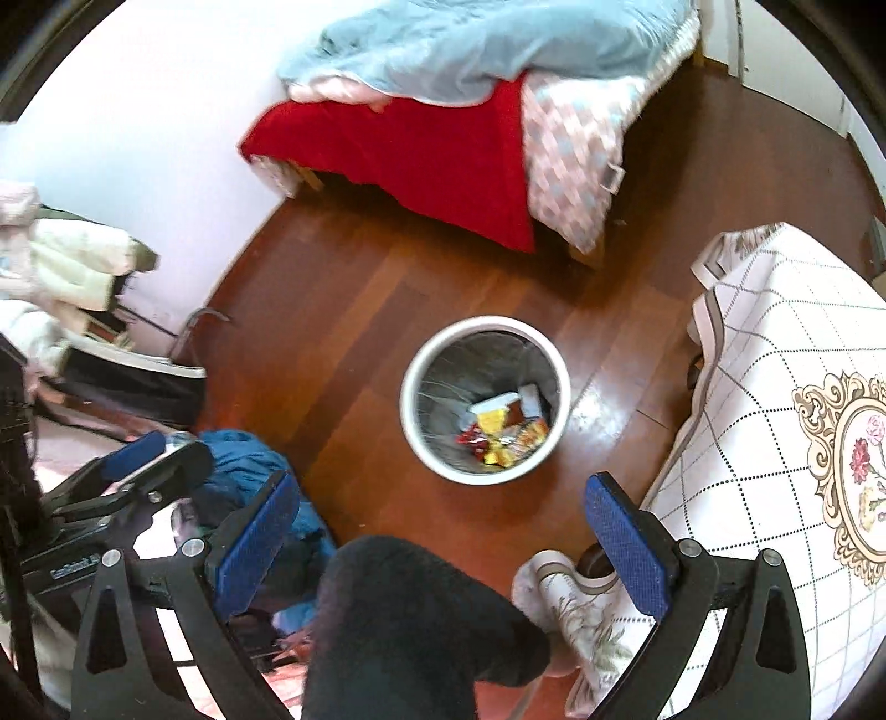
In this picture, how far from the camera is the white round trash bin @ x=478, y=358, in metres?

0.591 metres

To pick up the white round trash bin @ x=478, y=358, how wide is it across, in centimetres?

25.1 centimetres

